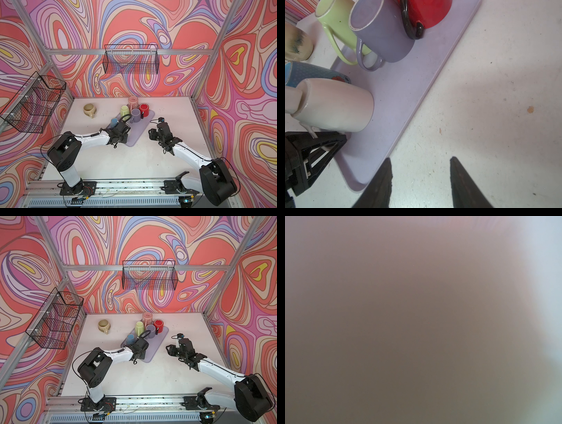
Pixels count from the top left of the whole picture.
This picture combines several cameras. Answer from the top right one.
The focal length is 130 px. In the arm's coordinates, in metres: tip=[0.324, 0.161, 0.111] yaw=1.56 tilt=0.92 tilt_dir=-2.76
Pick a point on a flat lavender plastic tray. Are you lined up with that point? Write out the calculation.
Flat lavender plastic tray: at (421, 68)
Going straight down, the gripper lands at: (450, 153)
Error right in the image ≈ -0.038 m
Error up in the image ≈ 0.126 m
Image right, in the arm's axes = (cos(yaw), sin(yaw)) = (cos(1.56), sin(1.56)) = (0.011, 1.000)
Image up, in the arm's axes = (-sin(yaw), cos(yaw)) = (-1.000, 0.011)
Move = error right × image right + error up × image up = -0.038 × (0.011, 1.000) + 0.126 × (-1.000, 0.011) = (-0.126, -0.037) m
New position = tip + move = (0.324, 0.161) + (-0.126, -0.037) = (0.198, 0.124) m
Length of the move = √((-0.126)² + (-0.037)²) = 0.131 m
Lined up (within 0.02 m)? 0.131 ≥ 0.02, so no
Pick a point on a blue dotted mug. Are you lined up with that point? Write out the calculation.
Blue dotted mug: at (313, 73)
Going straight down, the gripper lands at: (450, 153)
Error right in the image ≈ -0.223 m
Error up in the image ≈ 0.126 m
Image right, in the arm's axes = (cos(yaw), sin(yaw)) = (cos(1.56), sin(1.56)) = (0.011, 1.000)
Image up, in the arm's axes = (-sin(yaw), cos(yaw)) = (-1.000, 0.011)
Move = error right × image right + error up × image up = -0.223 × (0.011, 1.000) + 0.126 × (-1.000, 0.011) = (-0.128, -0.222) m
New position = tip + move = (0.324, 0.161) + (-0.128, -0.222) = (0.196, -0.061) m
Length of the move = √((-0.128)² + (-0.222)²) = 0.256 m
Lined up (within 0.02 m)? 0.256 ≥ 0.02, so no
